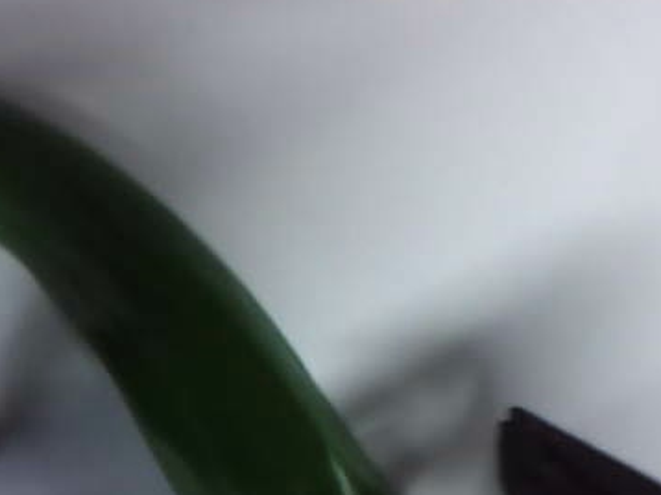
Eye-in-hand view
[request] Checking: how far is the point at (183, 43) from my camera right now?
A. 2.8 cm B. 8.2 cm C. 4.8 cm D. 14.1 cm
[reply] D
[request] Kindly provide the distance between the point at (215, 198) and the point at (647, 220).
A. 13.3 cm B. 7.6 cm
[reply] B
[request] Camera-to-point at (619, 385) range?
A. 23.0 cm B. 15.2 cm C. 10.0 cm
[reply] B
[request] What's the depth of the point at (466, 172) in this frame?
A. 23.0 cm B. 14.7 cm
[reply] B
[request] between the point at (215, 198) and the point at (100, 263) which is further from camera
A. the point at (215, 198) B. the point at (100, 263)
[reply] A
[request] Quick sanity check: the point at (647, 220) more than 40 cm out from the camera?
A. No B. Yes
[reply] A
